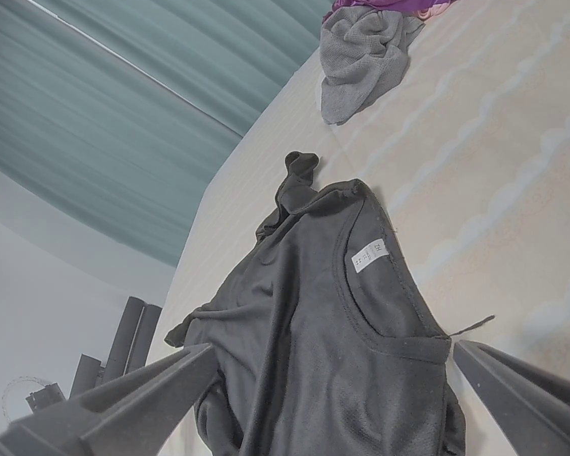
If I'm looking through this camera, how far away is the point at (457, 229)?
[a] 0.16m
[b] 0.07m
[a]
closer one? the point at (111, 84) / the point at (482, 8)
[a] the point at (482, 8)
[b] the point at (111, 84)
[a]
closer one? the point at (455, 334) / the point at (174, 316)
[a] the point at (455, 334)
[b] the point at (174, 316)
[a]
